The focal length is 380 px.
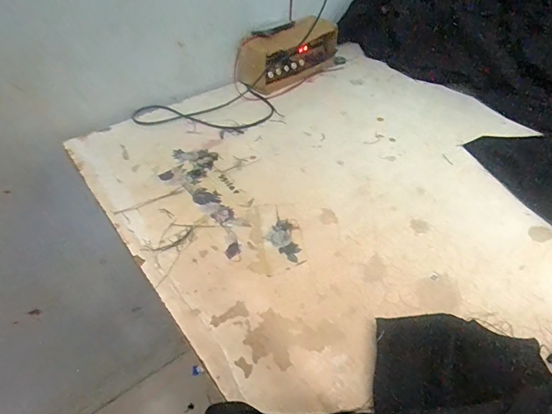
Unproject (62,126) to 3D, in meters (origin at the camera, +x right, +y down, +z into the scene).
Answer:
(-0.371, -0.140, 0.661)

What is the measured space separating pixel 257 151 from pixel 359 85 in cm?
26.2

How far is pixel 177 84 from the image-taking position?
0.70 metres

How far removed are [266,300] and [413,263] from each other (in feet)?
0.54

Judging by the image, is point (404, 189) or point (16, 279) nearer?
point (404, 189)

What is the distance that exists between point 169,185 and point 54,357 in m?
0.58

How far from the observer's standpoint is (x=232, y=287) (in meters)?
0.40

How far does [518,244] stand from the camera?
0.42 meters

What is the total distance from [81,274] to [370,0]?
79.5 centimetres

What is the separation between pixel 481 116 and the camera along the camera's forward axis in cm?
59.9

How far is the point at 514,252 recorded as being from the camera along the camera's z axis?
412 mm

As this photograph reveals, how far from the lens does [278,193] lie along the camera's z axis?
489 millimetres

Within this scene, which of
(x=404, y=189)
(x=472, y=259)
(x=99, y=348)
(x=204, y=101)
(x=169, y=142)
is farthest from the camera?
(x=99, y=348)

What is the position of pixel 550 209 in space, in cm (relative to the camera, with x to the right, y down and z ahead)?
(32.7, 0.3, 45.2)

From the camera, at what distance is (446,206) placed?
1.526 feet

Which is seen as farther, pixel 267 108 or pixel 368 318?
pixel 267 108

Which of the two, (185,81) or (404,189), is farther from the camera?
(185,81)

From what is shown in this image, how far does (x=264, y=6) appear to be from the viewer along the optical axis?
661 millimetres

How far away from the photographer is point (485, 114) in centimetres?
60.3

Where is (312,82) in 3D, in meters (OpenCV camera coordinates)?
(0.069, -0.232, 0.710)

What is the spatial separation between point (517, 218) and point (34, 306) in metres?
0.81

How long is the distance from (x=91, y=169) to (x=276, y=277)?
12.64 inches

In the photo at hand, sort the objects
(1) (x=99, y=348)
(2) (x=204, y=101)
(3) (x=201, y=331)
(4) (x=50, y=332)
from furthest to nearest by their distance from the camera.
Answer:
(1) (x=99, y=348), (4) (x=50, y=332), (2) (x=204, y=101), (3) (x=201, y=331)
